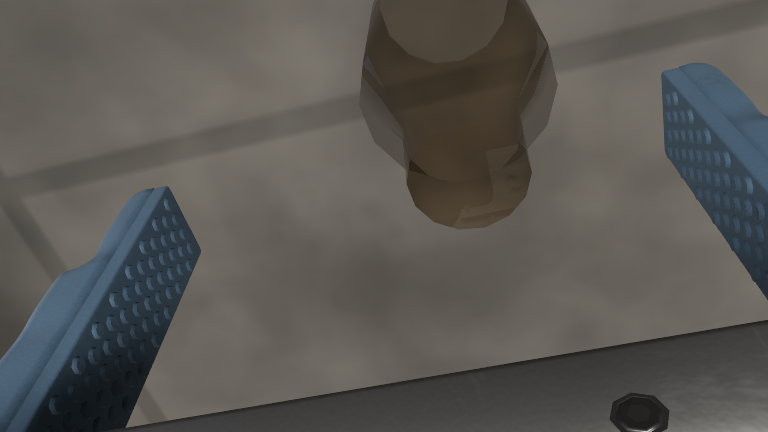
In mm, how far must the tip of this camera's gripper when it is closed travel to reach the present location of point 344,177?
118

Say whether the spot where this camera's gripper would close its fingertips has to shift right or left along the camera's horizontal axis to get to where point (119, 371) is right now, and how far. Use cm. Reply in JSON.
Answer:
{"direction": "left", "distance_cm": 5.4}

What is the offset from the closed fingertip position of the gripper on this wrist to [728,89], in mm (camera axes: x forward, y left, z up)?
(-29, -58, 13)

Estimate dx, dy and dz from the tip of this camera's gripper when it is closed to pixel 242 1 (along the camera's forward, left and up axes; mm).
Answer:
(78, 55, 63)

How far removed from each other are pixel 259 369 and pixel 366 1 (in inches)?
7.45

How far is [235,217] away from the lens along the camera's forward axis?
281 mm

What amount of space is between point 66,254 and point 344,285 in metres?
0.123

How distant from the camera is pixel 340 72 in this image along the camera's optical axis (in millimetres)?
244

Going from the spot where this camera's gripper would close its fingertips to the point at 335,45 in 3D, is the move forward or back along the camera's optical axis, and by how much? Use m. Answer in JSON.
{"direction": "forward", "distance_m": 0.086}

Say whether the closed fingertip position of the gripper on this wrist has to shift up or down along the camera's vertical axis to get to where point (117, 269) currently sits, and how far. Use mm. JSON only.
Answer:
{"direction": "down", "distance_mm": 21}

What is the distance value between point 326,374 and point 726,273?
18.9 centimetres

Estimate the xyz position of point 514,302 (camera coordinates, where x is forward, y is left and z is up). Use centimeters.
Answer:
(30.1, -5.9, -3.9)

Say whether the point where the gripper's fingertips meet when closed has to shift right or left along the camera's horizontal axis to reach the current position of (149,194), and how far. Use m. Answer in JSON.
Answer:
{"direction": "left", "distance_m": 0.060}

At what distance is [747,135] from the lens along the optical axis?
4.28 inches

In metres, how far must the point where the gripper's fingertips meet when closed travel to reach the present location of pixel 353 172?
0.116

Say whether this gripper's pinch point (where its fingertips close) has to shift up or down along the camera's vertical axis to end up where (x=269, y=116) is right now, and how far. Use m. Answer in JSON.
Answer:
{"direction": "up", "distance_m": 0.027}

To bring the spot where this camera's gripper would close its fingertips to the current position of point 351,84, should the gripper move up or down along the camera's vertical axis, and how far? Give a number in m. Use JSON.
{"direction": "up", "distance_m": 0.038}

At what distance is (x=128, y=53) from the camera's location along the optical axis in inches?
9.55

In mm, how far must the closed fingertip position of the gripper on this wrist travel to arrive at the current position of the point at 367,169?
114

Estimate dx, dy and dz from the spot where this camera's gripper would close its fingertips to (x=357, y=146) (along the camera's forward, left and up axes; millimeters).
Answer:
(108, 16, 16)
